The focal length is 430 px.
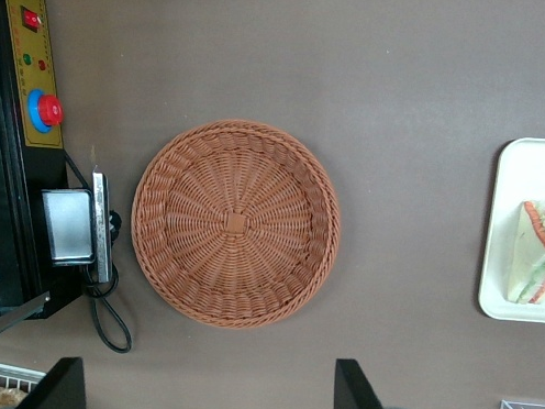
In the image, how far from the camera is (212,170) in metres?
0.624

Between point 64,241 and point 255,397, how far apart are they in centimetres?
38.5

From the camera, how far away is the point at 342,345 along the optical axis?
662mm

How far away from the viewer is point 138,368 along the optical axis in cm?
67.1

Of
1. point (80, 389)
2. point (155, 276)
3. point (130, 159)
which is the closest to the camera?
point (80, 389)

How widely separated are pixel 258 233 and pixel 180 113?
0.693ft

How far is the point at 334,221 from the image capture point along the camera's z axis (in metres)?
0.584

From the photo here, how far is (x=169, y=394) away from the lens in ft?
2.215

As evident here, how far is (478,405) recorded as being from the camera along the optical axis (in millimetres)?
668

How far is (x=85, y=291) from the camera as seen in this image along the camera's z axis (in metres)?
0.639

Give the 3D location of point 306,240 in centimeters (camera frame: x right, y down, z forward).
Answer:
(4.8, 5.3, 62.9)

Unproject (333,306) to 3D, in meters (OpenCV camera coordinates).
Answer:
(0.093, 0.157, 0.656)

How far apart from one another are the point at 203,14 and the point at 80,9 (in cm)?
18.2

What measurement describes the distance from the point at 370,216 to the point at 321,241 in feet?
0.303

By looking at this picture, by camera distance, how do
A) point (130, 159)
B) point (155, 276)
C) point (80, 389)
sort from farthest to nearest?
1. point (130, 159)
2. point (155, 276)
3. point (80, 389)

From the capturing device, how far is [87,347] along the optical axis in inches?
26.34

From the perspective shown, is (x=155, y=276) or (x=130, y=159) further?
(x=130, y=159)

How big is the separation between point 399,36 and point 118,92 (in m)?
0.411

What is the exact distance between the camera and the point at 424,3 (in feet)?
2.013

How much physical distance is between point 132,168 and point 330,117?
30.4 cm

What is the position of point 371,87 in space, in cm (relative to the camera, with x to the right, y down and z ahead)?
(14.0, -16.5, 62.4)

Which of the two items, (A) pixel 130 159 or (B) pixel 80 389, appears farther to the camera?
(A) pixel 130 159

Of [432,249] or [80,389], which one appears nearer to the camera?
[80,389]
